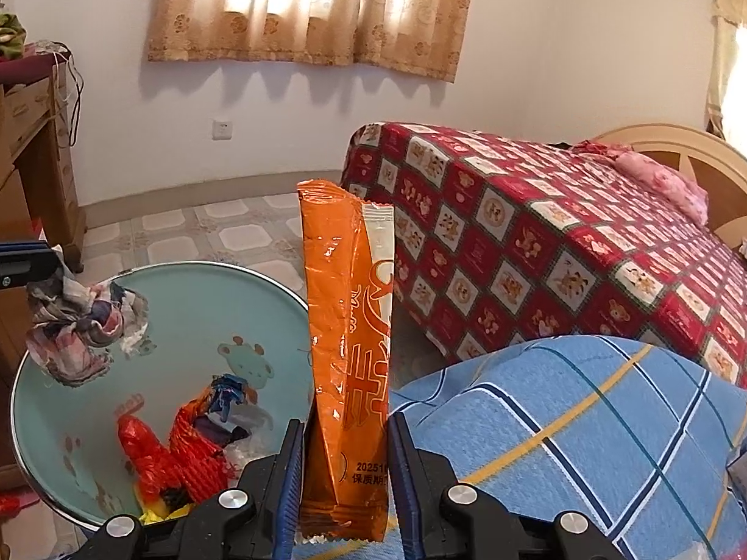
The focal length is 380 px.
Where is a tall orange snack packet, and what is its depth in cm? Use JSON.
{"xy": [347, 348], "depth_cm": 11.4}
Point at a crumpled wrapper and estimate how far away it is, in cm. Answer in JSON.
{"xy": [79, 324], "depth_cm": 18.3}
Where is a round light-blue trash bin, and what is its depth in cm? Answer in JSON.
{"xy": [61, 421], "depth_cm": 22.3}
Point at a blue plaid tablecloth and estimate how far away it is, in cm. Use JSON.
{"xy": [560, 421], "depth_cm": 20.2}
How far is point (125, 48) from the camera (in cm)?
93.6
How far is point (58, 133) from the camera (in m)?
0.856
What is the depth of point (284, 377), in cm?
31.4
